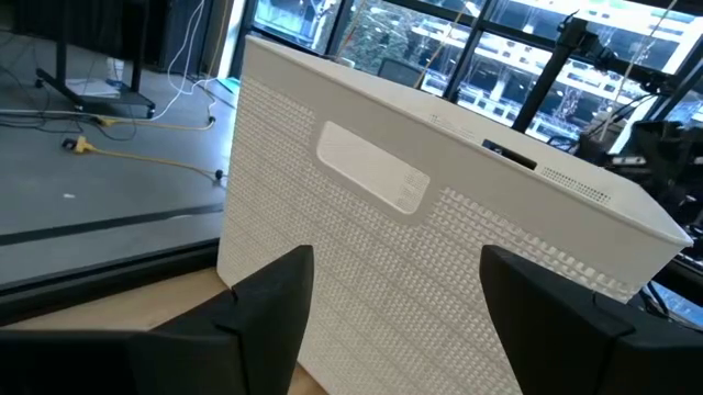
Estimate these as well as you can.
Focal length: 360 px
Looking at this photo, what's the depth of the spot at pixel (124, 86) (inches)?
105.0 in.
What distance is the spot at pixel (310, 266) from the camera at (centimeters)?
10.0 cm.
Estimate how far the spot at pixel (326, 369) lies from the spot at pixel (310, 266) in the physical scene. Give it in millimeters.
171 mm.
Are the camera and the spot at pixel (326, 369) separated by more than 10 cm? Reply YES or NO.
YES.
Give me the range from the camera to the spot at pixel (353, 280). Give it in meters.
0.210 m.
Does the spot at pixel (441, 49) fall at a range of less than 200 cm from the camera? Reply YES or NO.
NO.
